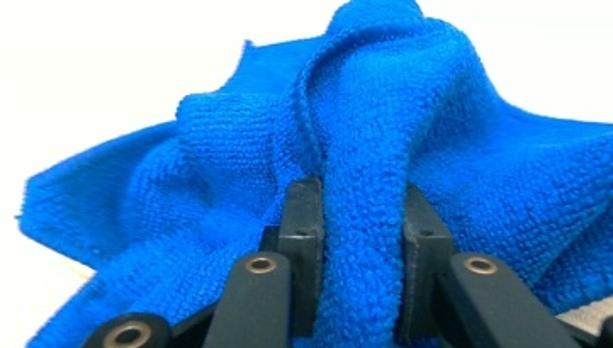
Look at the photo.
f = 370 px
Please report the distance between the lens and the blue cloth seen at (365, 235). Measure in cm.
~7.9 cm.
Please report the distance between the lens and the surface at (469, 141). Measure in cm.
~12.1 cm.
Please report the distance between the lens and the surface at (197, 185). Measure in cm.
~13.3 cm.
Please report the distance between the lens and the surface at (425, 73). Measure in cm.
~9.9 cm.
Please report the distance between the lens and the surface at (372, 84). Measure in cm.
~9.9 cm.
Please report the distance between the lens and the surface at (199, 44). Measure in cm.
~20.2 cm.
